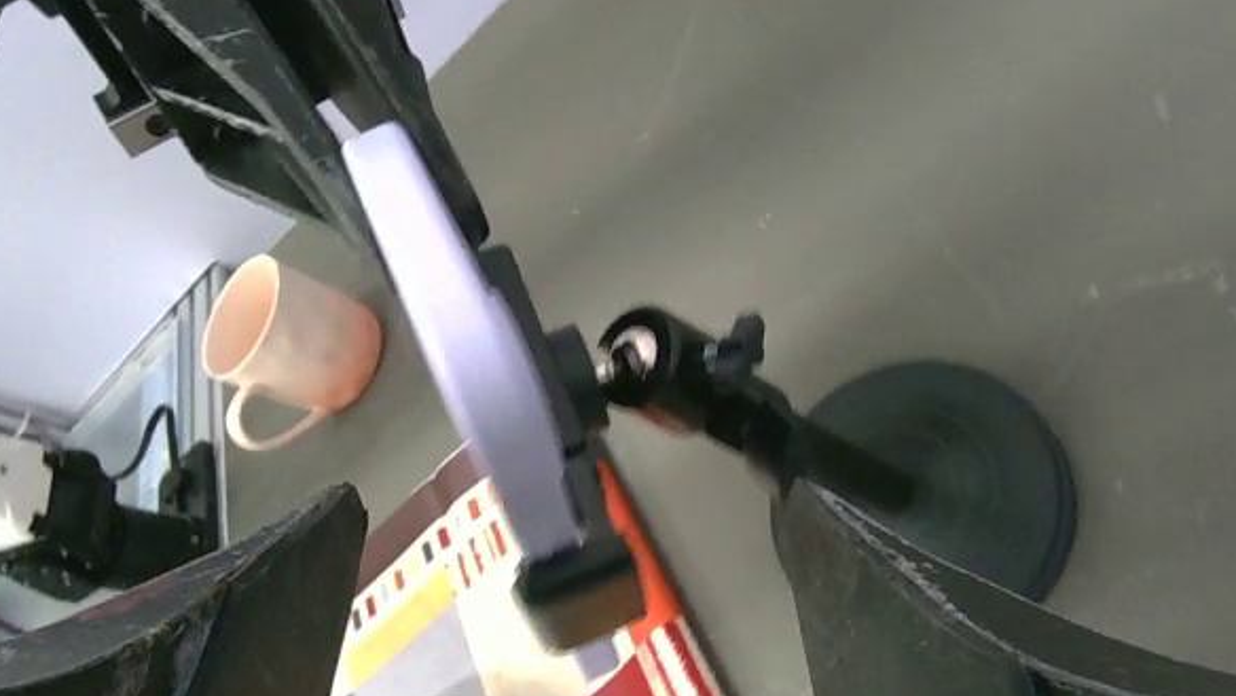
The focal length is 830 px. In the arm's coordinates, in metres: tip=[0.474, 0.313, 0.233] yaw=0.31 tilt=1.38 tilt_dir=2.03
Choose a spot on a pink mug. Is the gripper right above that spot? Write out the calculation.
Pink mug: pixel (293, 341)
Where the gripper would land: (575, 502)
Gap right in the picture ≈ -0.339 m
Gap up in the picture ≈ 0.211 m
Picture right, in the arm's axes = (cos(yaw), sin(yaw)) = (cos(0.31), sin(0.31)) = (0.952, 0.305)
Picture up, in the arm's axes = (-sin(yaw), cos(yaw)) = (-0.305, 0.952)
Move = gap right * picture right + gap up * picture up = -0.339 * (0.952, 0.305) + 0.211 * (-0.305, 0.952) = (-0.387, 0.097) m
Goal = tip + move = (0.474, 0.313) + (-0.387, 0.097) = (0.087, 0.410) m
Length of the move = sqrt((-0.387)^2 + 0.097^2) = 0.399 m
Lined up (within 0.02 m)? 0.399 >= 0.02, so no
